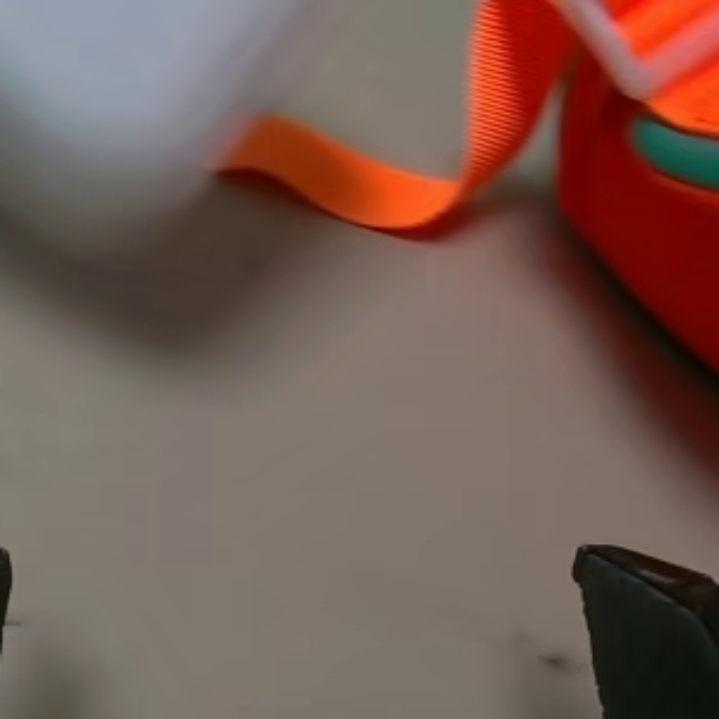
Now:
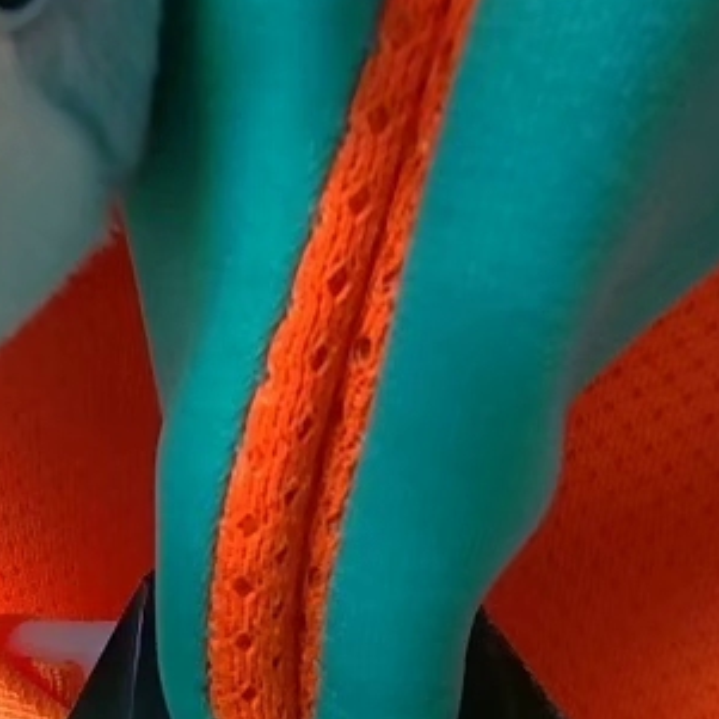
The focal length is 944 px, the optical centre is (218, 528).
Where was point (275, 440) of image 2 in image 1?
out of view
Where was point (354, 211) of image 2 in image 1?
out of view
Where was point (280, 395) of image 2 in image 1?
out of view
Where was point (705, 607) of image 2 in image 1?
out of view
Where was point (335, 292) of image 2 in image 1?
out of view
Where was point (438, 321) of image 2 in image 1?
out of view
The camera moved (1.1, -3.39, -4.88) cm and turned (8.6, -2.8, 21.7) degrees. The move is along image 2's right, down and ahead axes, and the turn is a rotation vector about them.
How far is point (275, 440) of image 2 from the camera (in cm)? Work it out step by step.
Same point in image 1: out of view, so can't triangulate
Estimated depth ~ 6.1 cm
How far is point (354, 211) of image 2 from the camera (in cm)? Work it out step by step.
Same point in image 1: out of view, so can't triangulate
Estimated depth ~ 5.5 cm
